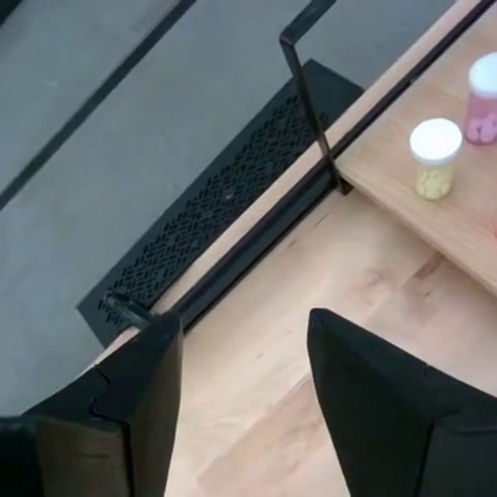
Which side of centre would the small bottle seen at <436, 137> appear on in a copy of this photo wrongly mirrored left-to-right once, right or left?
left
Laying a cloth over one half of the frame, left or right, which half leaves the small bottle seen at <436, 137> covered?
right
